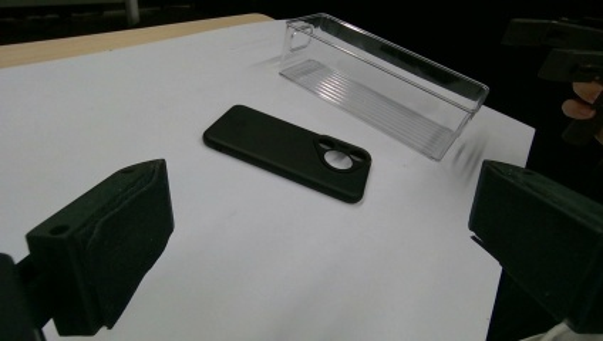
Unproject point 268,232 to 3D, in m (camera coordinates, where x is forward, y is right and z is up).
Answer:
(0.243, -0.026, -0.048)

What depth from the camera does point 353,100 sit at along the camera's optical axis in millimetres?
434

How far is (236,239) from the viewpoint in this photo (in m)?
0.231

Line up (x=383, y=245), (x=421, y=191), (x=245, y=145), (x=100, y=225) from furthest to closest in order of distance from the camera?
(x=421, y=191) → (x=245, y=145) → (x=383, y=245) → (x=100, y=225)

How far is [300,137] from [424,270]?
0.173 m

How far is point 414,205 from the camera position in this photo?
305 mm

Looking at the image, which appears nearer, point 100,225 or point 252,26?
point 100,225

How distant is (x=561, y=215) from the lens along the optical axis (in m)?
0.065

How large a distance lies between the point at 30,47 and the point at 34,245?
48.4cm

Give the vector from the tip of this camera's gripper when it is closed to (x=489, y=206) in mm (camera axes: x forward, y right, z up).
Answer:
(-29, 41, -8)

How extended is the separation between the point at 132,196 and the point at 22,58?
44.7cm

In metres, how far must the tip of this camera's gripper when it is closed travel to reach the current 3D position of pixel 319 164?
0.191

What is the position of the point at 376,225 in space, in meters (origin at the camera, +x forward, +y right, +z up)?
(0.273, 0.066, -0.048)

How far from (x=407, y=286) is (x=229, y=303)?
0.433 feet

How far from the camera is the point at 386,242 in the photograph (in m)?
0.262

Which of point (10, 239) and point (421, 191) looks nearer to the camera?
point (10, 239)

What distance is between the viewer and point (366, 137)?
0.377 meters

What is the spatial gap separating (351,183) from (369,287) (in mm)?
98

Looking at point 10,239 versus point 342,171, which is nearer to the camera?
point 10,239

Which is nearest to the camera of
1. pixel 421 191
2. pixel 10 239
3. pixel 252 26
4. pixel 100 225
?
pixel 100 225

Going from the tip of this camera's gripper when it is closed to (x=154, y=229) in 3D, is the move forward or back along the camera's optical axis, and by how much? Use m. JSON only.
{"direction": "back", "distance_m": 0.035}

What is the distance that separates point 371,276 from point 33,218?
0.241 metres

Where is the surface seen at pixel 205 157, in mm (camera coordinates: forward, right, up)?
(289, -90, 13)

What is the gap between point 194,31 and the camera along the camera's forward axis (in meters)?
0.545

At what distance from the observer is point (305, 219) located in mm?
261

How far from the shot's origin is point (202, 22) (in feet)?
1.940

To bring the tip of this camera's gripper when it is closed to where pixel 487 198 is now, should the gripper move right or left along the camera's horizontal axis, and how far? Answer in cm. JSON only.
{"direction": "right", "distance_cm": 4.1}
